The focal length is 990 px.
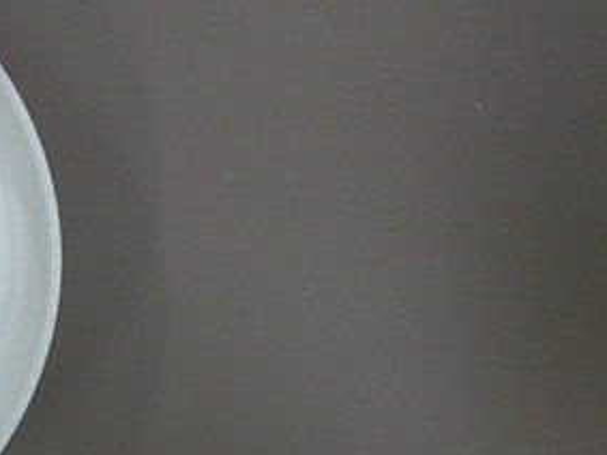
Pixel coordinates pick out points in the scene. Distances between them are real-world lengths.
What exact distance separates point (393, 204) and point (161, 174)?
79 millimetres

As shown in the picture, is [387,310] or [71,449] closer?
[71,449]

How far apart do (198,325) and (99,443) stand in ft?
0.17

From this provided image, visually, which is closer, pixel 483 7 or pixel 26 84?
pixel 26 84

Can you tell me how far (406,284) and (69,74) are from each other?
0.13 m

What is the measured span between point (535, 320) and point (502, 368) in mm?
20

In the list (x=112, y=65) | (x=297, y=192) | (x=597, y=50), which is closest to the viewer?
(x=112, y=65)

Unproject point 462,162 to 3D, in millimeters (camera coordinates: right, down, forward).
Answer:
(53, -22, 344)

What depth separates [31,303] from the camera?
291 mm

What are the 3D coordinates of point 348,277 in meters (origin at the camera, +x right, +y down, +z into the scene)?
(0.015, 0.017, 0.338)

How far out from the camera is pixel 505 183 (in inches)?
13.72

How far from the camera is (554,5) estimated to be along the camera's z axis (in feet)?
1.14

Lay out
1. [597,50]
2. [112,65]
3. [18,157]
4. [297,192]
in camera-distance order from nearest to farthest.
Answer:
[18,157] → [112,65] → [297,192] → [597,50]

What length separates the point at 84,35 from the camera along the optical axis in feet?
1.01

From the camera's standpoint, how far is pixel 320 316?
33.7cm

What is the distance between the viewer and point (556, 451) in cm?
36.3

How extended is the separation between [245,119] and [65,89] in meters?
0.06

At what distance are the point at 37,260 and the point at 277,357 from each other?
0.09 m

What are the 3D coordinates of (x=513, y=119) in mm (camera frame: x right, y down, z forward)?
(70, -37, 347)

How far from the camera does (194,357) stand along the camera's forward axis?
327 mm

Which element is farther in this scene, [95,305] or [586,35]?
[586,35]

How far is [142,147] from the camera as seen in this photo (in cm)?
31.6

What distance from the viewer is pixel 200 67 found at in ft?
1.04
